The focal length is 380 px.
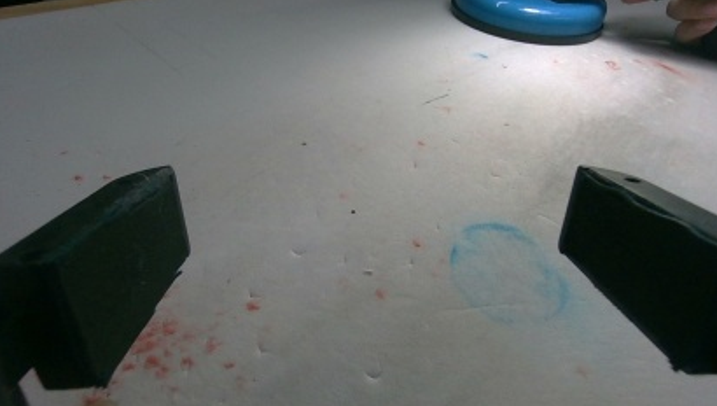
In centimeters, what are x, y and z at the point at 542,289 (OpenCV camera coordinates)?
(7.2, 3.4, 14.8)

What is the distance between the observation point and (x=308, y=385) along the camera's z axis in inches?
4.62

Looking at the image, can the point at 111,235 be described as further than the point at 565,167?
No

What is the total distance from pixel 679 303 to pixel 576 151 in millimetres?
178

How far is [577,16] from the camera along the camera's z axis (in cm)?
32.1

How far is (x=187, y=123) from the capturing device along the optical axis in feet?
0.694

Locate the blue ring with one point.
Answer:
(508,272)

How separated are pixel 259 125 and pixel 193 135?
0.036 meters

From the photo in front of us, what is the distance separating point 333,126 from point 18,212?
0.150m

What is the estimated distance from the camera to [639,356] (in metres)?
0.131

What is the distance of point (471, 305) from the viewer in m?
0.141

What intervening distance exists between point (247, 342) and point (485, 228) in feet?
0.358

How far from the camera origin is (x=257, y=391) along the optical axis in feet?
0.378

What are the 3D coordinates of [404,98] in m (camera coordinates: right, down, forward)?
(0.030, -0.067, 0.246)

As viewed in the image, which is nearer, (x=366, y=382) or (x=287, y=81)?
(x=366, y=382)

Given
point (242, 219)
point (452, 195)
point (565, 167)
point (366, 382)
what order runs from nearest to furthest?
point (366, 382)
point (242, 219)
point (452, 195)
point (565, 167)

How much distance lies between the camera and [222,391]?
11.4cm

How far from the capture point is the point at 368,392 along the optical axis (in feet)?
0.384
